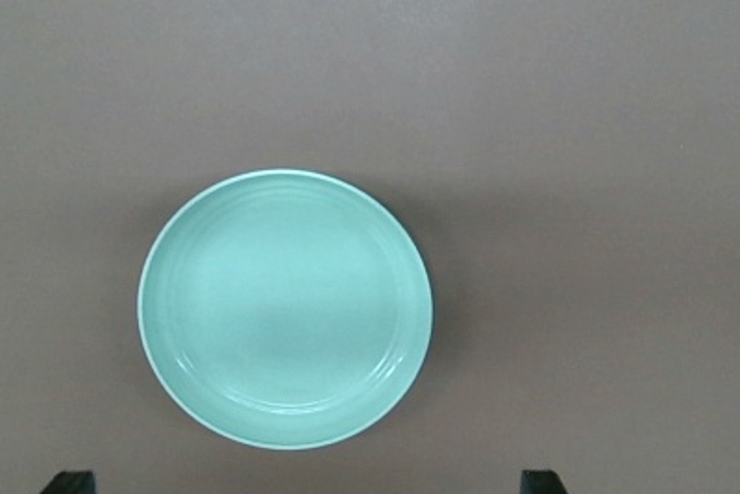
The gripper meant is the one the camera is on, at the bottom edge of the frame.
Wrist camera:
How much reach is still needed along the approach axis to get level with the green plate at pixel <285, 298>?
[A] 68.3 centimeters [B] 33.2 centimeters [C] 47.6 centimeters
B
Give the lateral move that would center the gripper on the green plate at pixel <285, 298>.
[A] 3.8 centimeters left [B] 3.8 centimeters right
A
